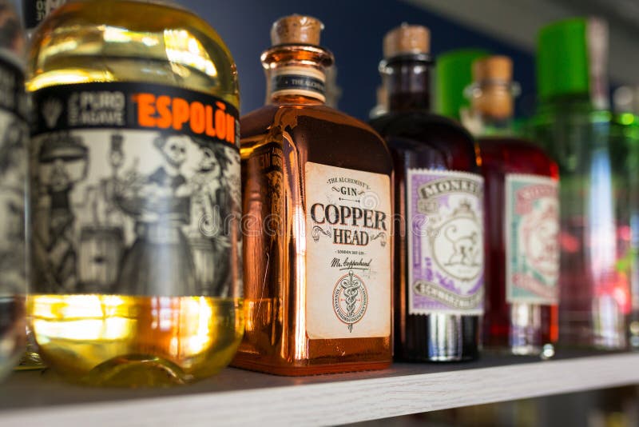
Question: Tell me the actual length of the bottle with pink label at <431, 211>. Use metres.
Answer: 0.199

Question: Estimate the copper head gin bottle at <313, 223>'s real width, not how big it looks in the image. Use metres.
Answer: 0.078

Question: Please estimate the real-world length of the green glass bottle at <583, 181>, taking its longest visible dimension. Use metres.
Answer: 0.245

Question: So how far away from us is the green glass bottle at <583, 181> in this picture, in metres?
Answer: 0.777

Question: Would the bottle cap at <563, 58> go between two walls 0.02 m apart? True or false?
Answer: False.

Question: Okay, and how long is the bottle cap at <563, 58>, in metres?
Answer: 0.058

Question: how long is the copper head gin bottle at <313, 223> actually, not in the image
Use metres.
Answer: 0.194

